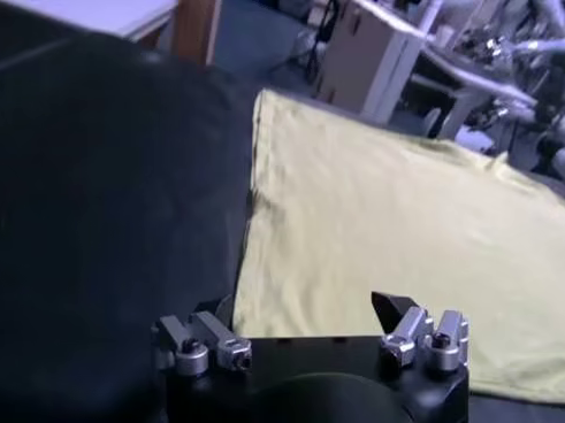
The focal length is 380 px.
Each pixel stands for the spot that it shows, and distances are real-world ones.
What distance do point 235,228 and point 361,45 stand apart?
4.217 feet

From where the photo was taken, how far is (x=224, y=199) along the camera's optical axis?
1.224ft

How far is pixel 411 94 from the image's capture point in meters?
3.821

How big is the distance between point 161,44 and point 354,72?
70.3 centimetres

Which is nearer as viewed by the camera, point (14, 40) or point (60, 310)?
point (60, 310)

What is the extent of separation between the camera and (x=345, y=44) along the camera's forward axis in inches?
62.32

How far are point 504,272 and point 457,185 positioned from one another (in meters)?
0.182

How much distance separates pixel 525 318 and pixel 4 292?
0.434 m

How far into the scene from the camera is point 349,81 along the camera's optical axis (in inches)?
58.54

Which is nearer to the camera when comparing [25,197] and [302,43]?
[25,197]

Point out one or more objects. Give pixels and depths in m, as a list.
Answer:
- shirt (415, 230): 0.430 m

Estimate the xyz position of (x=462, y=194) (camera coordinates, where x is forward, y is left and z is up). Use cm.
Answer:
(54.3, -26.2, 2.4)

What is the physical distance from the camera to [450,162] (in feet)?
2.041

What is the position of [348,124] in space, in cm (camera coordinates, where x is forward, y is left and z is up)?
(61.7, -10.8, 14.2)

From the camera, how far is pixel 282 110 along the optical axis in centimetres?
57.9

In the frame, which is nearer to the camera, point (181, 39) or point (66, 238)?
point (66, 238)

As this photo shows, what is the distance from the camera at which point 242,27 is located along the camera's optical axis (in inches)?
167.80

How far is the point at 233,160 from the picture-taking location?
0.434m
